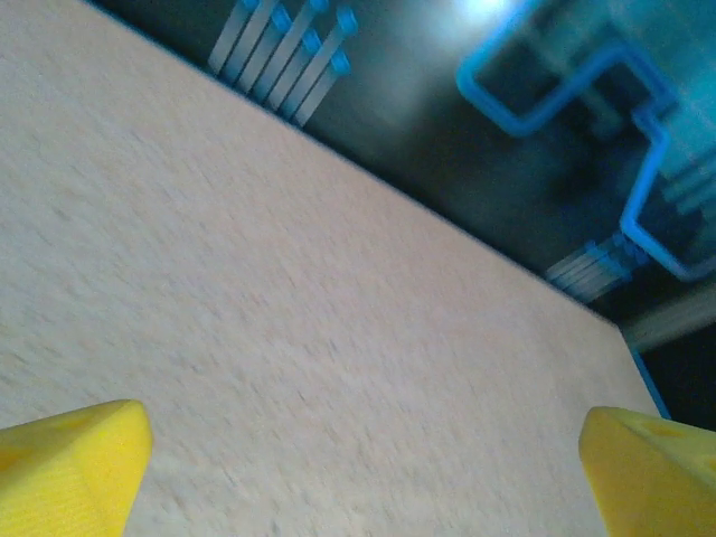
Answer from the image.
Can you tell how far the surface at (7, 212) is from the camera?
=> 257 mm
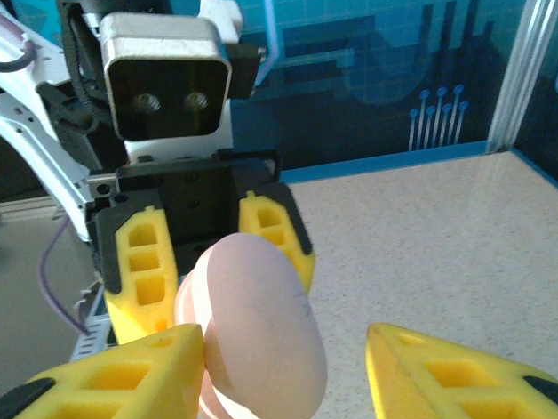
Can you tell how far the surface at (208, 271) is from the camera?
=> 93 mm
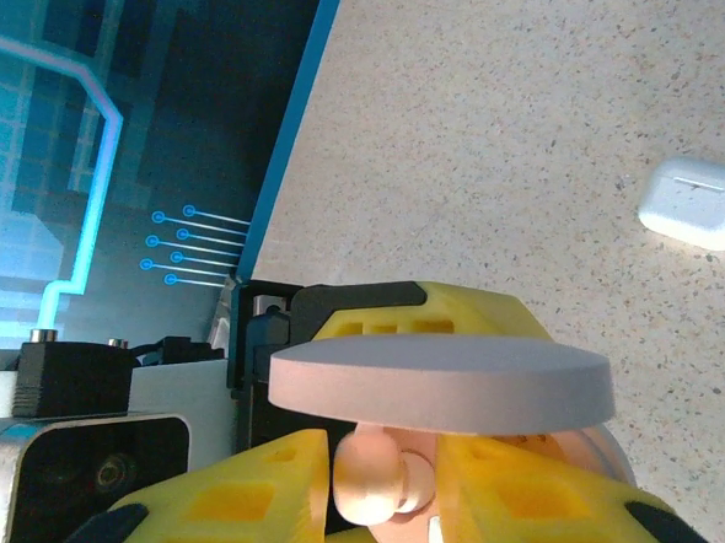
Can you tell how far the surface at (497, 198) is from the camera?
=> 390 mm
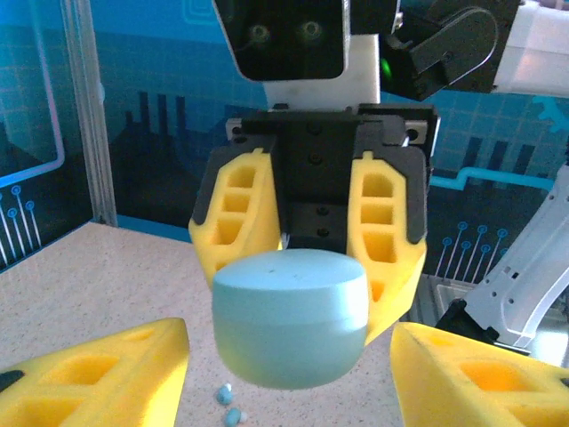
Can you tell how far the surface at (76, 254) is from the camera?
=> 686 mm
